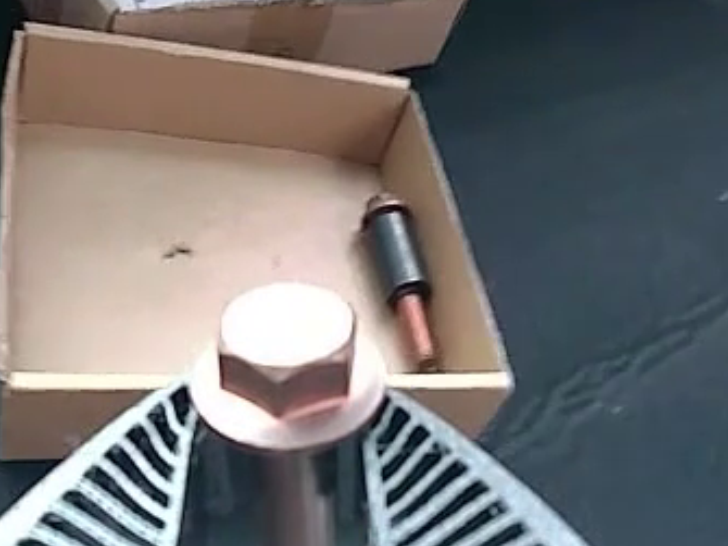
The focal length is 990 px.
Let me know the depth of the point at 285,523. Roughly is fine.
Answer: Around 13 cm
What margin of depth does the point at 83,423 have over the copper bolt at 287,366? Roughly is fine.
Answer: Around 18 cm
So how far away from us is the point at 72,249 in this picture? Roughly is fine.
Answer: Around 35 cm
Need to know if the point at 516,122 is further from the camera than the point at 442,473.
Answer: Yes
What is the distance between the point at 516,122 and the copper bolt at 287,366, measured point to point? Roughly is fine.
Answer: Around 44 cm
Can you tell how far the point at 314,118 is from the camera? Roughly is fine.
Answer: Around 43 cm
